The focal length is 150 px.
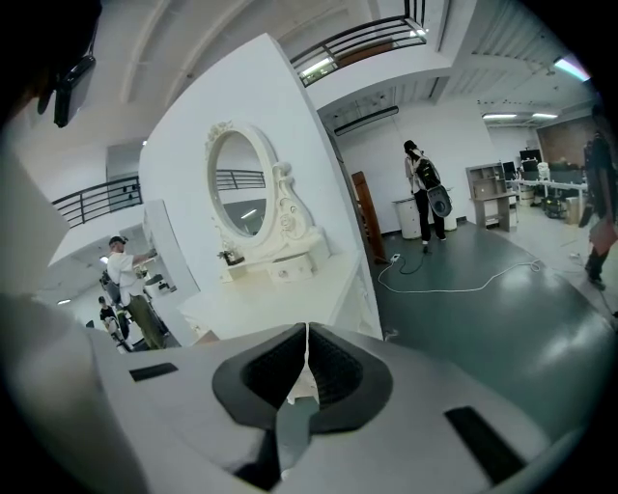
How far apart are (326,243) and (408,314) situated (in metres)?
0.965

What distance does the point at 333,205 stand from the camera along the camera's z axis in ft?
1.718

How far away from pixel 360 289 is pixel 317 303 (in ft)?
0.795

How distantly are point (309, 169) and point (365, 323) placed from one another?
0.617 m

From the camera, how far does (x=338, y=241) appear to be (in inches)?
22.17

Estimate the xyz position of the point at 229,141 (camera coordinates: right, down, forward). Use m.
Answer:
(-0.429, -0.579, 0.613)

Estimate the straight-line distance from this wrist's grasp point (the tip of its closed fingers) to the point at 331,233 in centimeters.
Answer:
48.0

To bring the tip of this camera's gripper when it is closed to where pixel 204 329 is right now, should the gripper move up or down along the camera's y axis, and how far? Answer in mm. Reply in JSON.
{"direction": "down", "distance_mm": 300}

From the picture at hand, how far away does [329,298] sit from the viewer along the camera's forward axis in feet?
1.010

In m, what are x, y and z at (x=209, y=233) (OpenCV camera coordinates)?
(-0.745, -0.123, 0.950)

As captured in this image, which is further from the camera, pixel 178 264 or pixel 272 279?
pixel 178 264

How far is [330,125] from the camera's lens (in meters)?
2.234

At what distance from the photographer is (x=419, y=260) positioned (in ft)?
5.218

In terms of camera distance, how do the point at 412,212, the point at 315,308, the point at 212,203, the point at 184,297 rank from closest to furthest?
the point at 315,308, the point at 212,203, the point at 184,297, the point at 412,212

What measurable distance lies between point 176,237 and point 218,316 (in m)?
1.711

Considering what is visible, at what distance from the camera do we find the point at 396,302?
3.732ft

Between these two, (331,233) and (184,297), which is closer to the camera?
(331,233)

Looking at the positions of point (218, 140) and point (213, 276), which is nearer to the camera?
point (218, 140)

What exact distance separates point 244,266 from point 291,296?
54.8cm

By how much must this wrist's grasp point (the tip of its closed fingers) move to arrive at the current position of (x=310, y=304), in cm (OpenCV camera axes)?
(0.8, 7.0, 20.9)

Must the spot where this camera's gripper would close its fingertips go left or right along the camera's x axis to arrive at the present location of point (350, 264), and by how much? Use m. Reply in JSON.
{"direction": "right", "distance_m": 0.132}

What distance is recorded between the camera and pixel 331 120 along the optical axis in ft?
6.841

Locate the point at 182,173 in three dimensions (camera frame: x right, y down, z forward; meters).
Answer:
(-1.072, -0.643, 0.904)

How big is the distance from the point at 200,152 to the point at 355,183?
162.4 cm

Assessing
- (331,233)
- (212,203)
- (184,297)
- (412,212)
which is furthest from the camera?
(412,212)

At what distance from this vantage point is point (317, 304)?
0.305m

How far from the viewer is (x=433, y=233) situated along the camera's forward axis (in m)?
2.109
